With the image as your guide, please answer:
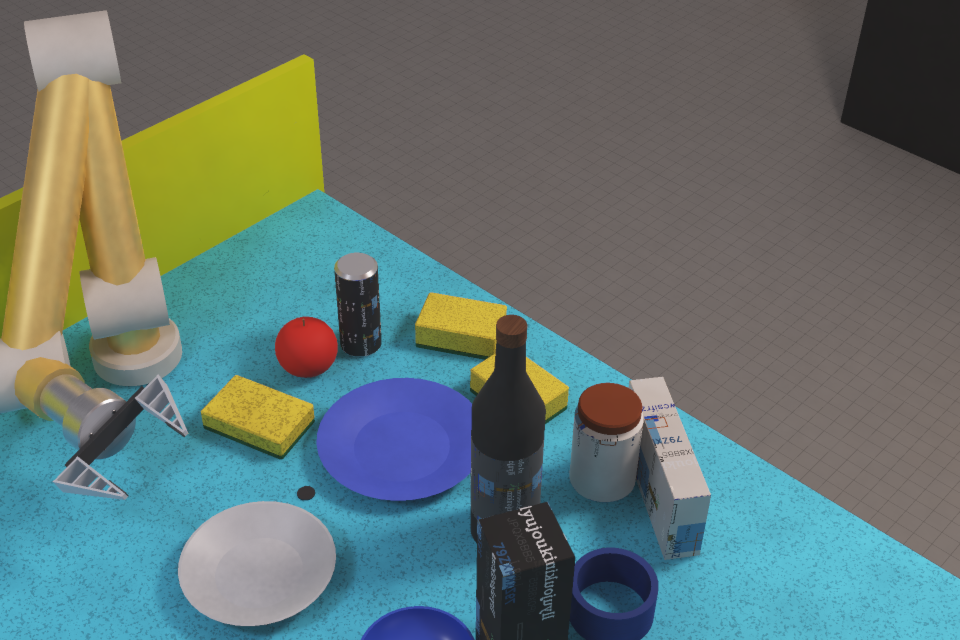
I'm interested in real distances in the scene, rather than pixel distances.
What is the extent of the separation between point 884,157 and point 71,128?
8.343 ft

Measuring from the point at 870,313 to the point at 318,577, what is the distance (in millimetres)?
1960

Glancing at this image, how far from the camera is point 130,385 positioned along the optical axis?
1603mm

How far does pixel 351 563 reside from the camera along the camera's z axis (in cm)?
140.6

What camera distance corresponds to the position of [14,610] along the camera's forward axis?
1.355 meters

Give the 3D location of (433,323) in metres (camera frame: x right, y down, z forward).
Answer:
(-0.059, 0.004, 1.644)

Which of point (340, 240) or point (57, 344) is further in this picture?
point (340, 240)

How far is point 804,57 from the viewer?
387.1 cm

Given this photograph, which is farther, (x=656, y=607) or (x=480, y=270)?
(x=480, y=270)

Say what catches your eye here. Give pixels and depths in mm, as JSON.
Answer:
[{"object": "plate", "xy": [397, 439], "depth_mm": 1541}, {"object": "bottle", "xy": [506, 431], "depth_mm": 1294}]

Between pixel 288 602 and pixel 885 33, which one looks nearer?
pixel 288 602

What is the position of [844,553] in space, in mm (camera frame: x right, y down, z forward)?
(400, 256, 1425)

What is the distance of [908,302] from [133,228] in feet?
6.699

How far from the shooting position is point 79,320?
5.577ft

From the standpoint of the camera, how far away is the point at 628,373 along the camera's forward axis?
9.281ft

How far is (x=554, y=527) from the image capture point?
3.945 feet

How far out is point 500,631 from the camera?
3.983 ft

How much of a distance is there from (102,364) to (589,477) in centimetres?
61.4
